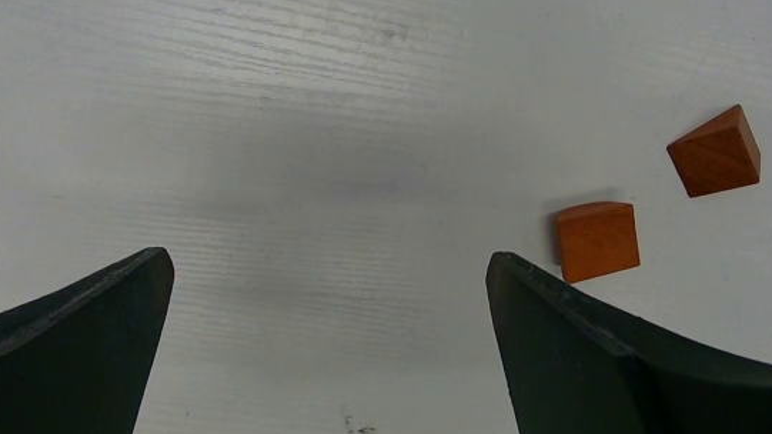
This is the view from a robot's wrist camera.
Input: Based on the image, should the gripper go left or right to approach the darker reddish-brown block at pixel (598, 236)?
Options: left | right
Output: right
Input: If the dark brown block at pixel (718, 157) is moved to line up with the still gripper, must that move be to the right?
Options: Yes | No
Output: No
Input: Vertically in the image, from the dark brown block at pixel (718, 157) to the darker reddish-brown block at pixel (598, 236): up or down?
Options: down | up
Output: down
